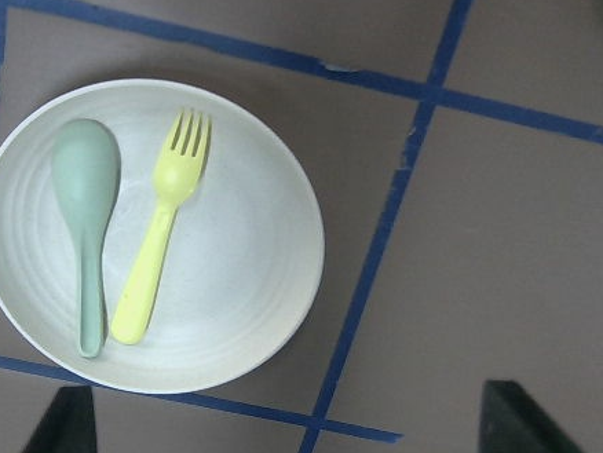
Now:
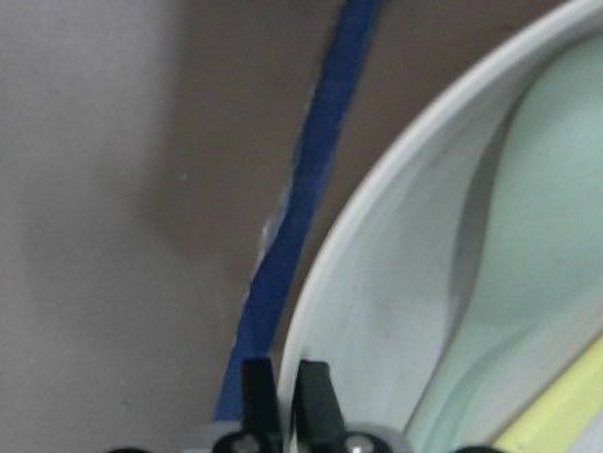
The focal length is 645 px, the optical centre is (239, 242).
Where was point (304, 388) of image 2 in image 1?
on the gripper
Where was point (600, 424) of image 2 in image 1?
[154, 292]
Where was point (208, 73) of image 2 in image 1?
out of view
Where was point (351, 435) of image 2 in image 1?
on the gripper
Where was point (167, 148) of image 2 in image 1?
out of view
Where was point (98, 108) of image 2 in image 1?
out of view
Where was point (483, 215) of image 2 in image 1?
[62, 183]
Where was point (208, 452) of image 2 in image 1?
on the gripper
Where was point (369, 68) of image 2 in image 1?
[5, 124]
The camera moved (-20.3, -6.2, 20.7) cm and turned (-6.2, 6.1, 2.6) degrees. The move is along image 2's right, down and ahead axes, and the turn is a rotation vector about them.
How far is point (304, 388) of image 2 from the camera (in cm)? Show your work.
Same point in image 1: it moves with the camera, so can't triangulate
Depth ≈ 13.9 cm
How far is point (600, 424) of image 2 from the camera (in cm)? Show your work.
Same point in image 1: (154, 292)
Lens distortion: small
Corrected for the turn = (154, 292) rotated by (6.2, -6.1, -2.6) degrees = (84, 228)
Shift in x = 84 - 600 = -516 px
Pixels from centre = 84 - 239 = -155 px
Depth = (focal length · move right - pixels from centre · move ahead) / shift = (645 · (-20.3) - (-155) · 20.7) / (-516) = (-13093.5 - (-3208.5)) / (-516) = -9885 / (-516) = 19.2 cm
